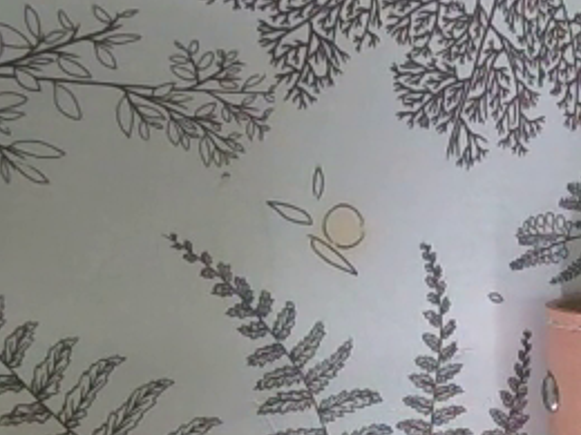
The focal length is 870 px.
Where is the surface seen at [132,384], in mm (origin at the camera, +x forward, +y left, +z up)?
(132, 22, -24)

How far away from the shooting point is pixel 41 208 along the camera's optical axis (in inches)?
4.99

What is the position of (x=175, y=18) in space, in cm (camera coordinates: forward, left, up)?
(13.3, 1.6, 2.9)

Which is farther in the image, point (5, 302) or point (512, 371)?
point (512, 371)

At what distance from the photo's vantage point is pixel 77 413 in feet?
0.423

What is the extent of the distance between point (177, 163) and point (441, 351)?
56mm

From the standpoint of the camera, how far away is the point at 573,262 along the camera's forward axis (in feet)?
0.536

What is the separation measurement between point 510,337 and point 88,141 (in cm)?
8.1

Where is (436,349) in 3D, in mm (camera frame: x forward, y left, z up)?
(152, -26, -23)

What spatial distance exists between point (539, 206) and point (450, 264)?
0.023m

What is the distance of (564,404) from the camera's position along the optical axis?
0.504 feet

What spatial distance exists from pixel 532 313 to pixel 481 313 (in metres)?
0.012

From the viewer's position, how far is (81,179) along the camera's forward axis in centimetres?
12.9

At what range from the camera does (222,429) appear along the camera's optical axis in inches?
5.40

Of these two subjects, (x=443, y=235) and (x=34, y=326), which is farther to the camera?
(x=443, y=235)

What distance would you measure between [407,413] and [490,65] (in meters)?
0.064

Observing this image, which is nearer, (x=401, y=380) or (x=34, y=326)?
(x=34, y=326)

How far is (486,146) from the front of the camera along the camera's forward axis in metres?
0.155

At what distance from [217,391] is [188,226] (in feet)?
0.084

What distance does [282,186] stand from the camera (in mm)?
140

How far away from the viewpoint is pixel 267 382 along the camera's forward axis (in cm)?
14.0
